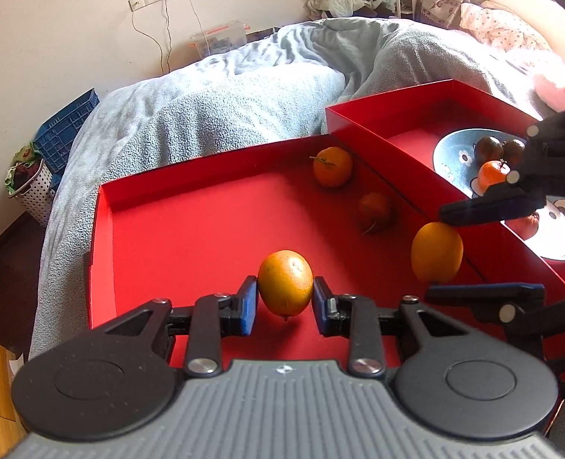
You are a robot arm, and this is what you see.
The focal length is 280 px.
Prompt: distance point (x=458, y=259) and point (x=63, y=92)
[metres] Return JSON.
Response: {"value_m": 2.011}

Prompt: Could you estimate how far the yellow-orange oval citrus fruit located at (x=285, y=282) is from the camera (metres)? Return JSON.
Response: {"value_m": 0.144}

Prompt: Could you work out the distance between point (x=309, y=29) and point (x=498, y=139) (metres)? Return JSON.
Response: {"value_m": 0.891}

